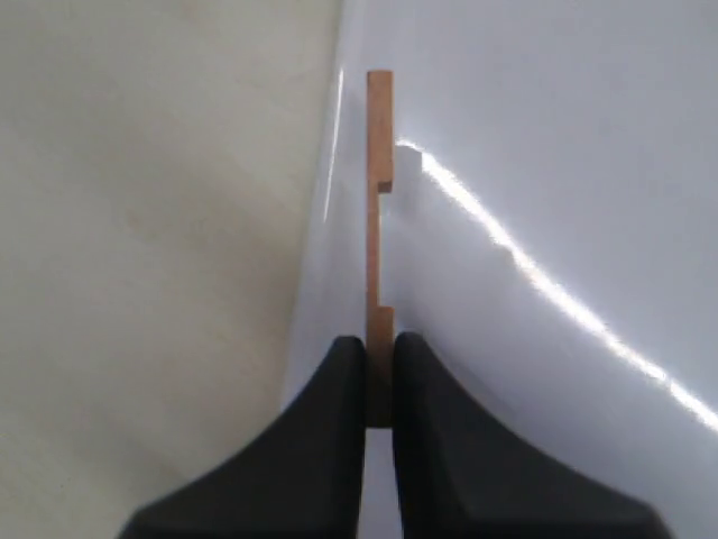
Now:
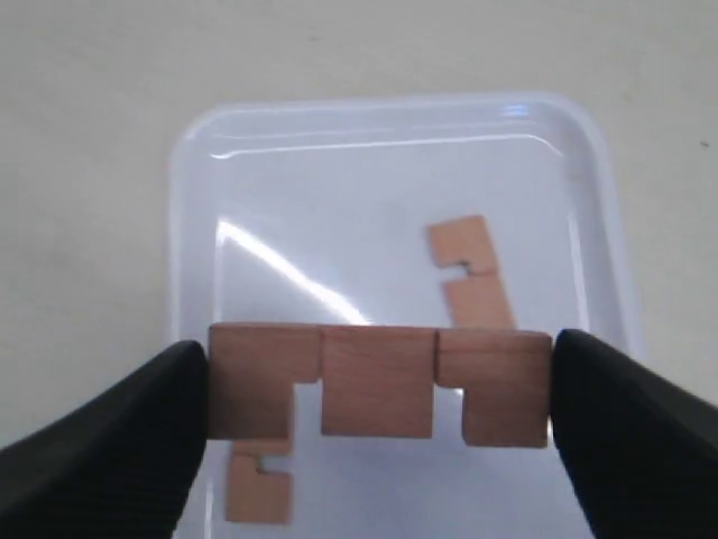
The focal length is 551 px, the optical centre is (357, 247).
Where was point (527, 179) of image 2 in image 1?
out of view
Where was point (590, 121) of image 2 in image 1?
out of view
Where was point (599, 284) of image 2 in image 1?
out of view
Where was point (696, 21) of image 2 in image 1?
out of view
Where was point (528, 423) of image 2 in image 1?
moved
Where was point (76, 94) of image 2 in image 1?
out of view
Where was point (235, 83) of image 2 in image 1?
out of view
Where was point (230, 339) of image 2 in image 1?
moved
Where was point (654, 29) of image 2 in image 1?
out of view
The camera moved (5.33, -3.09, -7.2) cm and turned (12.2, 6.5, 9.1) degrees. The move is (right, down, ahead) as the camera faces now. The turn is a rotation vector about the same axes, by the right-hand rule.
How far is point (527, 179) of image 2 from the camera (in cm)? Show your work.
In image 1: out of view, so can't triangulate
Estimated depth ≈ 25.4 cm
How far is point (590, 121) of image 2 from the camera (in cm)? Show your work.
In image 1: out of view, so can't triangulate
Estimated depth ≈ 25.3 cm
